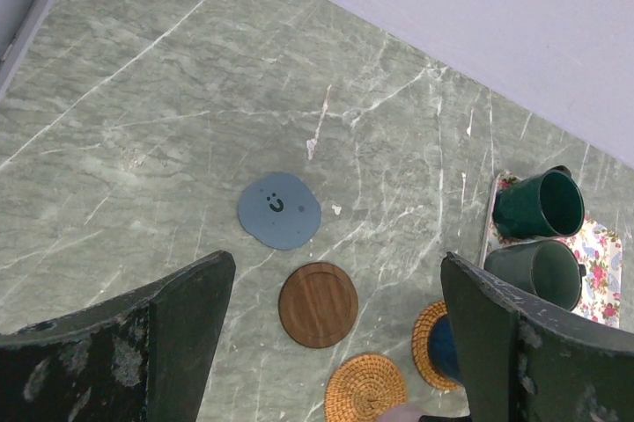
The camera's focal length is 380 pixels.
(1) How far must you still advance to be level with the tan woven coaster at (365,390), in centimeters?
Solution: Roughly 3.0 cm.
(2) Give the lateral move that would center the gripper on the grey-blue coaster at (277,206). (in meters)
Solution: Left by 0.074 m.
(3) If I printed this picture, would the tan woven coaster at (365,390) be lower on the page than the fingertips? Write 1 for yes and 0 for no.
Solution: 1.
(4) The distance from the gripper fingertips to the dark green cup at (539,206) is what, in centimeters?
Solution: Roughly 39.9 cm.
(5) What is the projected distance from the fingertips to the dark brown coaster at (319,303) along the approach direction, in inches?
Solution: Roughly 4.0 in.
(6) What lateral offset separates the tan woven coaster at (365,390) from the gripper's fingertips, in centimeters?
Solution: Right by 2.3 cm.
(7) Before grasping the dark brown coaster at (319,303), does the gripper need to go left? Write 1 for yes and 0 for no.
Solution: 1
